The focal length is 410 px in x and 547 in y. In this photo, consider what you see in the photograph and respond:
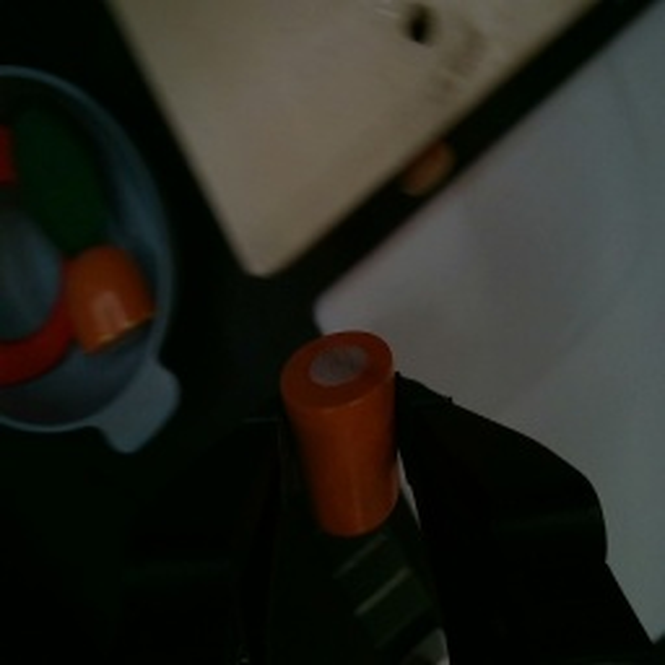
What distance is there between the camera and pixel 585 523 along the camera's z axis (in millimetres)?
71

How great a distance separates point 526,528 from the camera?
7.1 cm

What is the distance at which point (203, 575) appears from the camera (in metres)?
0.07

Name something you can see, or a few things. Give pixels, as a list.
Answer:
- bowl (125, 393)

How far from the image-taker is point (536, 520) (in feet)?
0.23

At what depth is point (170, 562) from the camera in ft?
0.23
